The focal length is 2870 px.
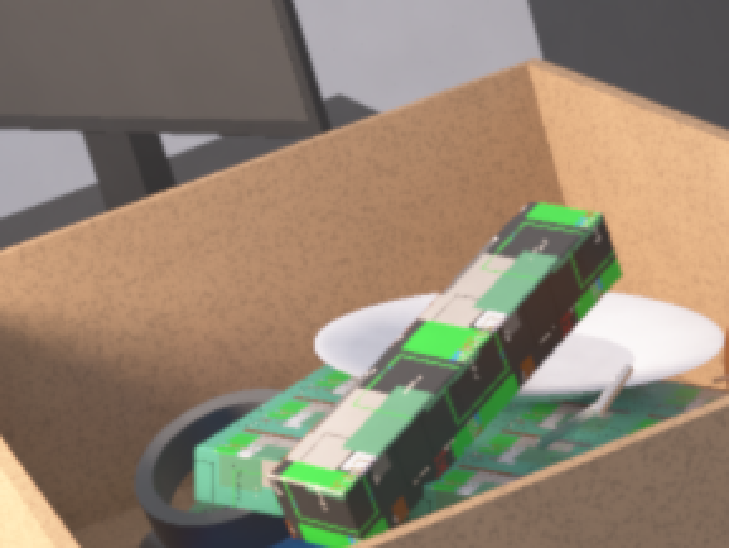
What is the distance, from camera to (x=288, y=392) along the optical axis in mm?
1315

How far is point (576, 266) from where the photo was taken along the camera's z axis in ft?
4.131

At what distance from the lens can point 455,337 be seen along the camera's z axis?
122.5 centimetres

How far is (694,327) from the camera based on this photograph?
135.9cm

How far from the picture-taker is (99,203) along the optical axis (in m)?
2.354

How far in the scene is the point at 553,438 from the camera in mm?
1230

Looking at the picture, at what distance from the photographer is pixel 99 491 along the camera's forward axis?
163.8 cm
